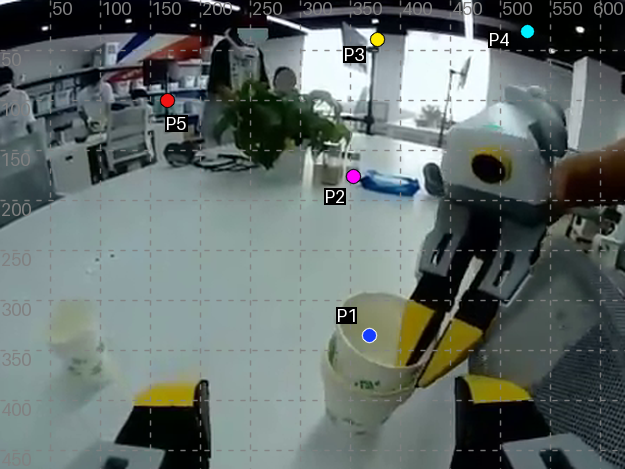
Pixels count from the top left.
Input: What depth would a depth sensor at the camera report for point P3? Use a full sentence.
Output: The camera depth at point P3 is 4.94m.
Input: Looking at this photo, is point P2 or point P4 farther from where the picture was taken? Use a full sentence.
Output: Given point P2 and point P4, the farther one from the lens is point P4.
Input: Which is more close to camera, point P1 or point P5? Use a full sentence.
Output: Of point P1 and point P5, the camera is closer to point P1.
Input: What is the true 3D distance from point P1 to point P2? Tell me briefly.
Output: Straight-line distance, point P1 to point P2: 0.77m.
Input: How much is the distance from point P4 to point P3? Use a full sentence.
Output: The distance separating point P4 and point P3 is roughly 2.99m.
